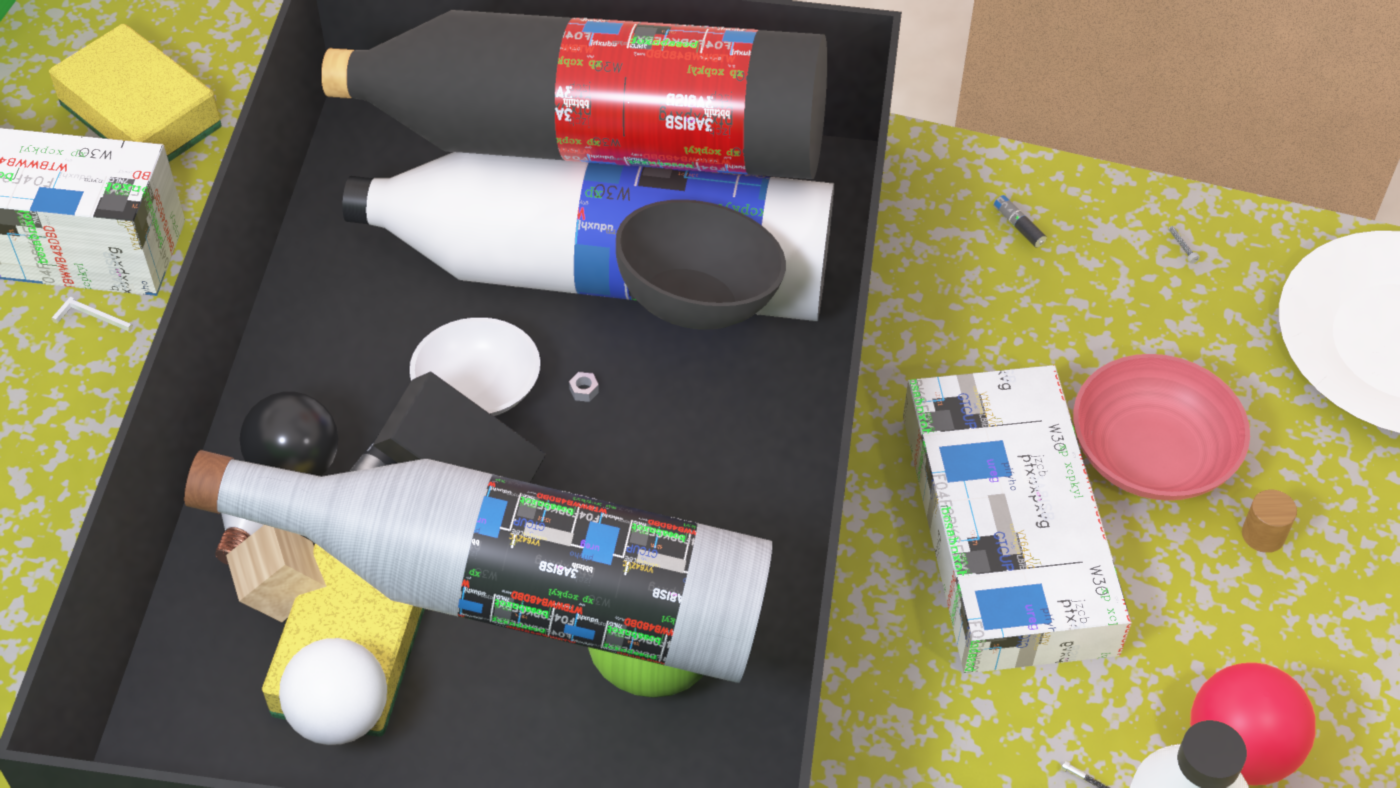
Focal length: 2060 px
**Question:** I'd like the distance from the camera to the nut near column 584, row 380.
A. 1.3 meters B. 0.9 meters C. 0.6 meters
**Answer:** A

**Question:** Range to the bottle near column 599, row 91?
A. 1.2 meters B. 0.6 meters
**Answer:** A

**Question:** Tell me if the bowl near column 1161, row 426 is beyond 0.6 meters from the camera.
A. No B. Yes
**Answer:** B

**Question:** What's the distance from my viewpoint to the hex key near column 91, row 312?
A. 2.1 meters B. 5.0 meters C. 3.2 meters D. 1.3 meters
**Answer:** D

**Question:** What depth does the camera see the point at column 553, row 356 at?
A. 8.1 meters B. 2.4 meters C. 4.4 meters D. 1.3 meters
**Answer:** D

